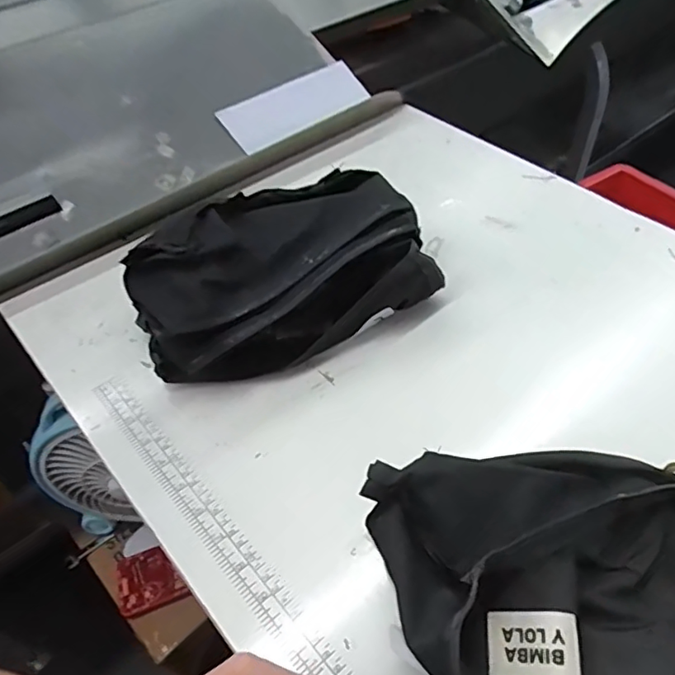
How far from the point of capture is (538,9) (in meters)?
1.057

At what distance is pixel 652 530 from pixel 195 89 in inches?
40.71

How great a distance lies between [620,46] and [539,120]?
44.5 centimetres

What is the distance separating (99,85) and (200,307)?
0.633 meters

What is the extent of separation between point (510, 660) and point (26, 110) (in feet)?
2.835

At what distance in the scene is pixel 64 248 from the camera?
0.557m

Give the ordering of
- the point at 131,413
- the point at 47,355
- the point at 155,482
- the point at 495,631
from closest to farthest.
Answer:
1. the point at 495,631
2. the point at 155,482
3. the point at 131,413
4. the point at 47,355

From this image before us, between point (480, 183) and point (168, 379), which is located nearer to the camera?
point (168, 379)

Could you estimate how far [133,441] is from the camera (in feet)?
1.368

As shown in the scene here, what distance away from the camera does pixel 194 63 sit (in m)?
1.027

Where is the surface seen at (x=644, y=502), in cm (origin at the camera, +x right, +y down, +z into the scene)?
(17.4, 9.4, 30.0)

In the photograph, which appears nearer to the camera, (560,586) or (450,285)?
(560,586)

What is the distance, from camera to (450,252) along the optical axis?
54.4cm

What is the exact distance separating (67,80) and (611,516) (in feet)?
2.885

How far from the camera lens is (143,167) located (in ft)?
2.417

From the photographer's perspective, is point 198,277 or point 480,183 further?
point 480,183

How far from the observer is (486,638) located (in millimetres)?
289

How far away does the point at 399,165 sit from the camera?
65.7 cm

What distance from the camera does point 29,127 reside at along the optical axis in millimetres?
809

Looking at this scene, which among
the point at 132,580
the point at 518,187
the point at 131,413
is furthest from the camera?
the point at 132,580

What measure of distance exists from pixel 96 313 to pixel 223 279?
14.7cm

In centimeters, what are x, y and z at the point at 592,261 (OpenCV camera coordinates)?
(24.5, -7.3, 52.9)

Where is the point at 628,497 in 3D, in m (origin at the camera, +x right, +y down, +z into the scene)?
(0.162, 0.089, 0.295)
